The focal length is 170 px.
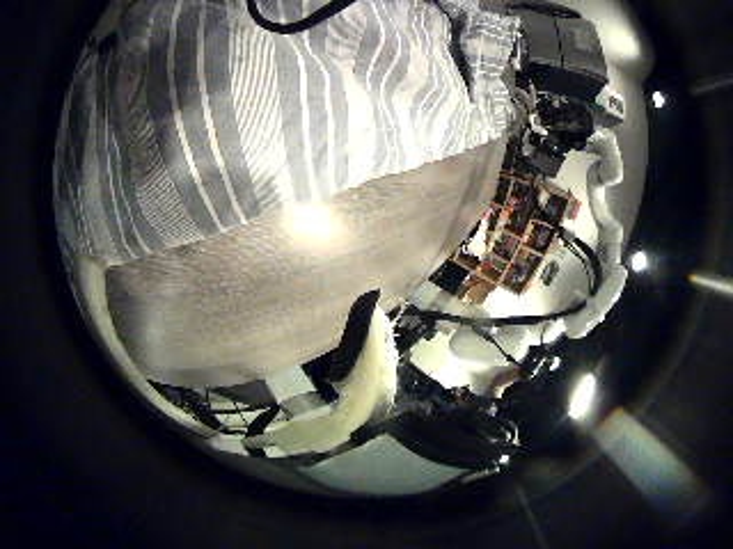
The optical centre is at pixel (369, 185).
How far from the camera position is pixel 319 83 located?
0.084 metres

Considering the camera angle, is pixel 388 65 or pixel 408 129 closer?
pixel 388 65

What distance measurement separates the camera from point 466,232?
1.811 ft

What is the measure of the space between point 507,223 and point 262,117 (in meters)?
2.672

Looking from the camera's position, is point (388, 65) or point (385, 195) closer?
point (388, 65)

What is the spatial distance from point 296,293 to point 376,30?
227 millimetres

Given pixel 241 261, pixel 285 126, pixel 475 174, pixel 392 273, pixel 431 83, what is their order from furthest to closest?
pixel 475 174
pixel 392 273
pixel 431 83
pixel 241 261
pixel 285 126

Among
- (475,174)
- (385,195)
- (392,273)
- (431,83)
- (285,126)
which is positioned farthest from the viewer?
(475,174)

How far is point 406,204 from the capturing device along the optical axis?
0.223m

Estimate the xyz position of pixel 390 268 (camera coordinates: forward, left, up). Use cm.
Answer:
(25.4, -3.3, -13.1)

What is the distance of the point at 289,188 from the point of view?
0.094 meters

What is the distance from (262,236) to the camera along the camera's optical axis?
11.1 cm

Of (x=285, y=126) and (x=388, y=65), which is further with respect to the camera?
(x=388, y=65)

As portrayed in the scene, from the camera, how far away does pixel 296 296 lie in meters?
0.147

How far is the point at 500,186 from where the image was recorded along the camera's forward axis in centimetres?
202.8

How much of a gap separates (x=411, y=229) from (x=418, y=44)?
0.231m

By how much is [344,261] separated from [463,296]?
113.51 inches

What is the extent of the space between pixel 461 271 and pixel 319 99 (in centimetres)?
293.7

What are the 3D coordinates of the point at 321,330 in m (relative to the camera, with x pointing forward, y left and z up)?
(0.193, 0.067, -0.206)

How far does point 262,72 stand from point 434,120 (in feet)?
0.518

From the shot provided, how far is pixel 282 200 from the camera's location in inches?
3.64

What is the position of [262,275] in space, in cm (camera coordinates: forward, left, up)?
(11.7, 8.8, -7.4)

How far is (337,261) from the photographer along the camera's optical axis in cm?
17.1
